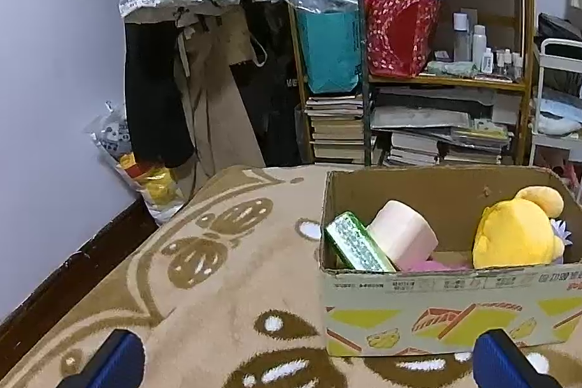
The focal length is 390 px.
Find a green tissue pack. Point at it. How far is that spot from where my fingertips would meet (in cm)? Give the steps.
Where the fingertips would meet: at (308, 322), depth ≈ 13.1 cm
Green tissue pack: at (357, 244), depth ≈ 31.1 cm
Ahead = object depth - fingertip depth = 31.1 - 13.1 = 18.0 cm
Right of the fingertips ≈ 3.9 cm
Down from the fingertips ≈ -1.5 cm
Distance = √(ahead² + right² + down²) = √(18.0² + 3.9² + (-1.5)²) = 18.5 cm
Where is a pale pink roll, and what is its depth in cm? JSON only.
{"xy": [403, 229], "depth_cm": 35.0}
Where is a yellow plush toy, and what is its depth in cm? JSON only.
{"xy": [517, 229], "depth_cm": 27.6}
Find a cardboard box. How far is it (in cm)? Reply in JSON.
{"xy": [460, 314], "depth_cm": 29.2}
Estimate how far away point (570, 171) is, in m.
1.164
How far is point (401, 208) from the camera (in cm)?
35.5
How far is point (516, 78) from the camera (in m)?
0.968
